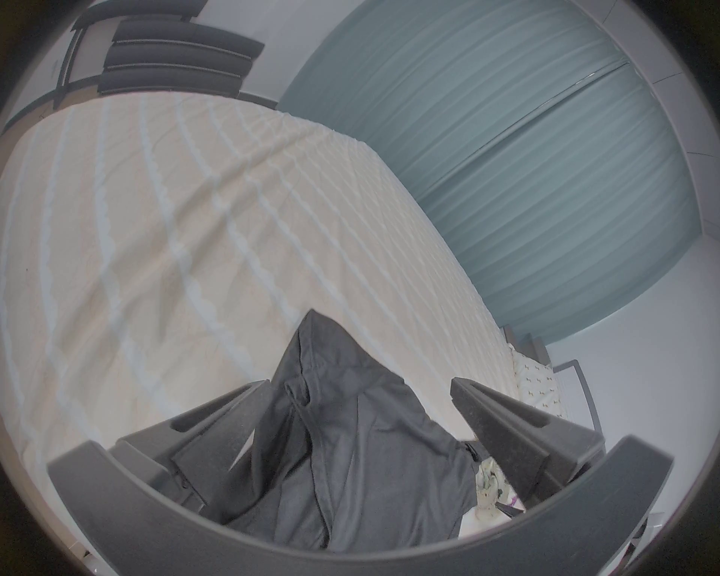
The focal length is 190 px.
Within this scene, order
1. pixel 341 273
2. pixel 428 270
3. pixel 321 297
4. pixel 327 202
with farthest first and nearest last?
pixel 428 270 > pixel 327 202 > pixel 341 273 > pixel 321 297

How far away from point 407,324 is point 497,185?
1.287 metres

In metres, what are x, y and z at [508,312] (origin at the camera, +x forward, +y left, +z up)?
(1.339, -1.222, -0.198)

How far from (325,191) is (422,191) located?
112.9cm

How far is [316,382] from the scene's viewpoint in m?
0.190

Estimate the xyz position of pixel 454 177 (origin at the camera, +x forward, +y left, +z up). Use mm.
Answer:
(1133, -649, 747)

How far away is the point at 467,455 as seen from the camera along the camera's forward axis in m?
0.285

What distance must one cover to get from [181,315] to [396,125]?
1631 millimetres

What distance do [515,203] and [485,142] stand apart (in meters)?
0.449

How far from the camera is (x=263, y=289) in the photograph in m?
0.207

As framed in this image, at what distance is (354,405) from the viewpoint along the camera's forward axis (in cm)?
20.6

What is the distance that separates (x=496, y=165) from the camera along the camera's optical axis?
972 millimetres

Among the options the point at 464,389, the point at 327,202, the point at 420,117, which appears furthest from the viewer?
the point at 420,117

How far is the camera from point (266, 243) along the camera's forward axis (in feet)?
0.778

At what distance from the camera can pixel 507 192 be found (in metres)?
1.010

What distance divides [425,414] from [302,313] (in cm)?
25.6

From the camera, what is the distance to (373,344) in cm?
28.8

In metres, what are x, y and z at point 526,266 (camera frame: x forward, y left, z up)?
(1.131, -1.214, 0.155)

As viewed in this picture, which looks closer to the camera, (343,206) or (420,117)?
(343,206)

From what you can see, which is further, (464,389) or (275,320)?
(275,320)

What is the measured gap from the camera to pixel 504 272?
1.232 metres

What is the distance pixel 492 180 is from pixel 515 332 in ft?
4.190
